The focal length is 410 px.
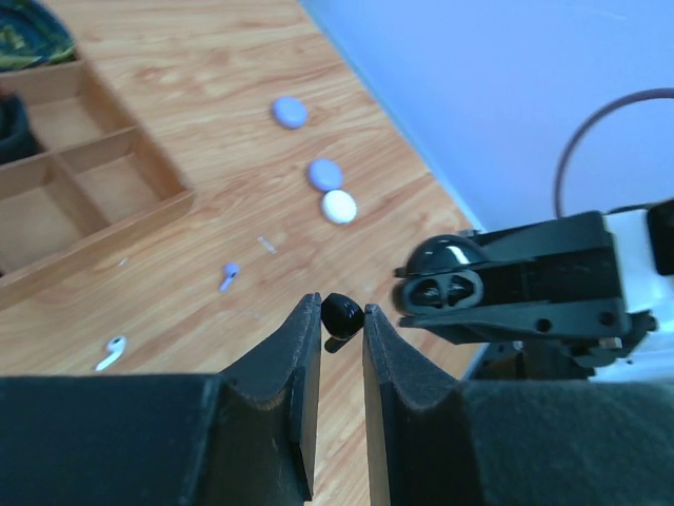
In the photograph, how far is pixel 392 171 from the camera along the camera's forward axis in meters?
0.682

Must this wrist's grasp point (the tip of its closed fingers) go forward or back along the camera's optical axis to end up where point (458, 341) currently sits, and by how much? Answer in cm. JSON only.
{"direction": "forward", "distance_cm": 12.5}

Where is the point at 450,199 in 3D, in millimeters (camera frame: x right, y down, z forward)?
(191, -102, 736)

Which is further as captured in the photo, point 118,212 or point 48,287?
point 118,212

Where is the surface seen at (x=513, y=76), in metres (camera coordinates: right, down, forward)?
(0.282, -0.299, 0.677)

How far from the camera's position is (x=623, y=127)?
24.29 inches

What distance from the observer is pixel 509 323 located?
0.754 feet

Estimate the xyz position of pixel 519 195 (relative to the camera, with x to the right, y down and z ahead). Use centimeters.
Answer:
(32.8, -11.4, 76.3)

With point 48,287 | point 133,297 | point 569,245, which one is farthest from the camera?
point 133,297

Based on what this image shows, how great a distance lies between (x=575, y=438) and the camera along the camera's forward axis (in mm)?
31

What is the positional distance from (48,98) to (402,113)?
0.607 m

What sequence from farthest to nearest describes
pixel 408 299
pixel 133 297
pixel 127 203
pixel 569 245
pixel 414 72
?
pixel 414 72
pixel 127 203
pixel 133 297
pixel 569 245
pixel 408 299

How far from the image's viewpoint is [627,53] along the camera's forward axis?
57.5cm

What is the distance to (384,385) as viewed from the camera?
0.074 metres

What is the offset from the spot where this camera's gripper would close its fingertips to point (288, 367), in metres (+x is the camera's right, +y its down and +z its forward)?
(-0.011, 0.004, -0.066)

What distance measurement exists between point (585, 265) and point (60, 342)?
1.304ft

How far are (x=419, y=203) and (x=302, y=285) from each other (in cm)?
28.6

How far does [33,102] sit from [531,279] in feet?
1.567

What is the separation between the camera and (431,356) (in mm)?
552

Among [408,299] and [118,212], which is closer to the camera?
[408,299]

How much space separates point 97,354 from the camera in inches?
13.79

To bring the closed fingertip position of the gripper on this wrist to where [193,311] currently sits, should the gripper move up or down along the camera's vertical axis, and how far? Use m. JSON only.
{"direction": "down", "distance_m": 0.036}

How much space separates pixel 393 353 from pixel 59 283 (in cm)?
37.1

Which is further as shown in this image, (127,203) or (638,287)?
(127,203)

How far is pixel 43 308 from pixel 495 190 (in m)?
0.723

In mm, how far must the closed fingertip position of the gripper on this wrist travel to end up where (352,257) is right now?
404

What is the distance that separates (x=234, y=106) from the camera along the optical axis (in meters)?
0.556
